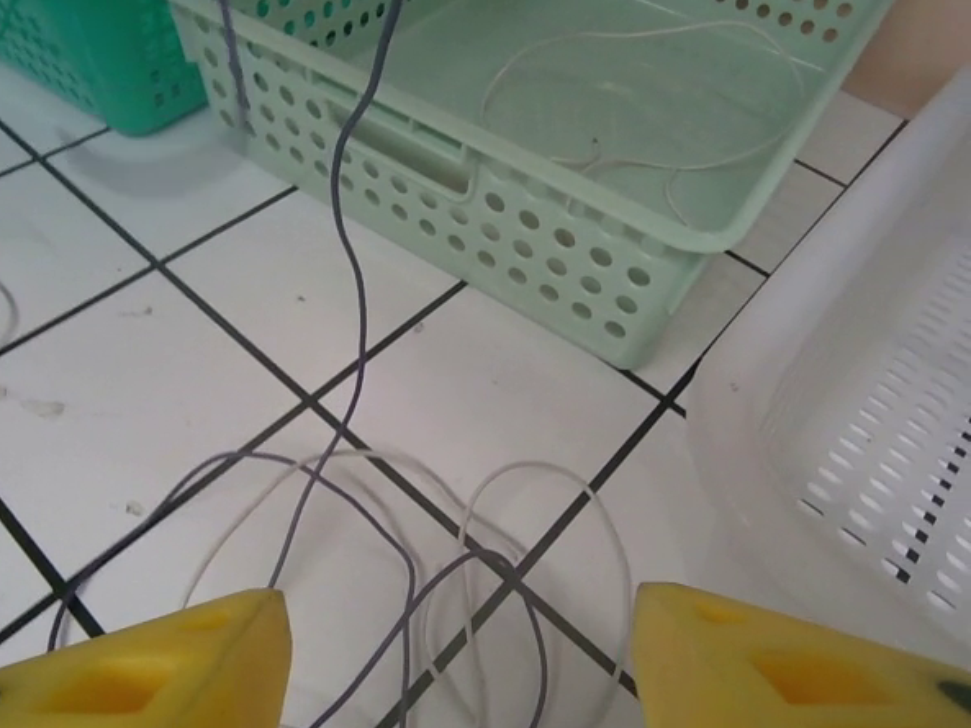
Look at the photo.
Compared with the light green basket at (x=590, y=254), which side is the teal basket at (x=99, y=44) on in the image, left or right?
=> Left
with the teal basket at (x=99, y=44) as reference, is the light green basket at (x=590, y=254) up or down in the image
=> Down
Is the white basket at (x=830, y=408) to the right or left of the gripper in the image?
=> Right
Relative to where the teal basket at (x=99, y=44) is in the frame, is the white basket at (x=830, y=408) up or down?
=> Down
